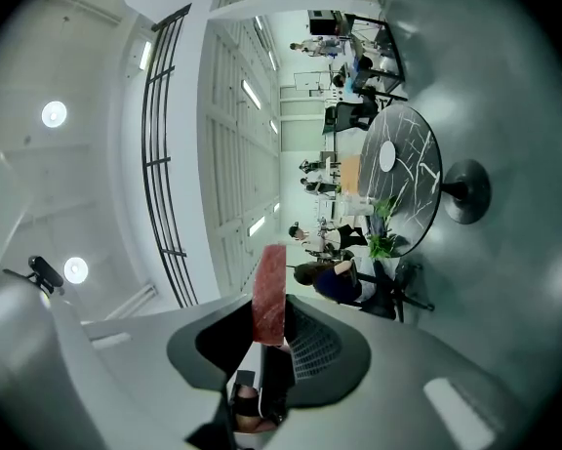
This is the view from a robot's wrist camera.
Operator: If I'm looking through this camera, how far away is the surface at [228, 125] in metres? Return JSON.
Robot: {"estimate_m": 2.42}
Operator: Is it the surface at [180, 171] or the surface at [222, 168] that's farther from the camera? Return JSON.
Robot: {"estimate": "surface at [222, 168]"}
Operator: Give me the depth of the surface at [173, 147]. (in metres) Return JSON.
Robot: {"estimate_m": 1.52}
Operator: Depth reading at the surface at [220, 184] in metres? Return JSON.
Robot: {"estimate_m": 2.52}
